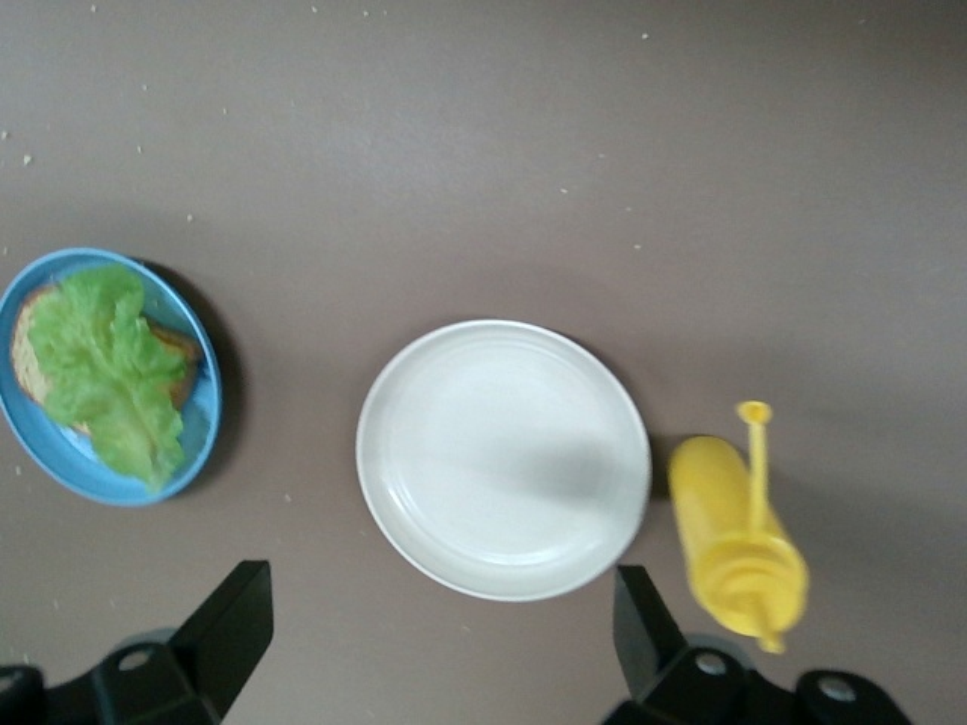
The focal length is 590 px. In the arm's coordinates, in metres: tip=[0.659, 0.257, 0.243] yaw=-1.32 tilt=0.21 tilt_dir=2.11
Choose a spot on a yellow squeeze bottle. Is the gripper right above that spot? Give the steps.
Yellow squeeze bottle: pixel (747, 570)
Spot straight below the gripper: (538, 392)
Gap right in the picture ~ 0.104 m
Gap up in the picture ~ -0.042 m
Picture right, in the arm's axes = (cos(yaw), sin(yaw)) = (cos(-1.32), sin(-1.32)) = (0.248, -0.969)
Picture up, in the arm's axes = (-sin(yaw), cos(yaw)) = (0.969, 0.248)
Move = gap right * picture right + gap up * picture up = 0.104 * (0.248, -0.969) + (-0.042) * (0.969, 0.248) = (-0.015, -0.111) m
New position = tip + move = (0.659, 0.257) + (-0.015, -0.111) = (0.644, 0.146) m
Length of the move = sqrt((-0.015)**2 + (-0.111)**2) = 0.112 m
Lined up (within 0.02 m)? 0.112 >= 0.02, so no
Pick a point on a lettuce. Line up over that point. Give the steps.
Lettuce: pixel (112, 373)
Spot straight below the gripper: (538, 392)
Gap right in the picture ~ -0.308 m
Gap up in the picture ~ 0.010 m
Picture right, in the arm's axes = (cos(yaw), sin(yaw)) = (cos(-1.32), sin(-1.32)) = (0.248, -0.969)
Picture up, in the arm's axes = (-sin(yaw), cos(yaw)) = (0.969, 0.248)
Move = gap right * picture right + gap up * picture up = -0.308 * (0.248, -0.969) + 0.010 * (0.969, 0.248) = (-0.067, 0.301) m
New position = tip + move = (0.659, 0.257) + (-0.067, 0.301) = (0.592, 0.558) m
Length of the move = sqrt((-0.067)**2 + 0.301**2) = 0.308 m
Lined up already (within 0.02 m)? 0.308 >= 0.02, so no
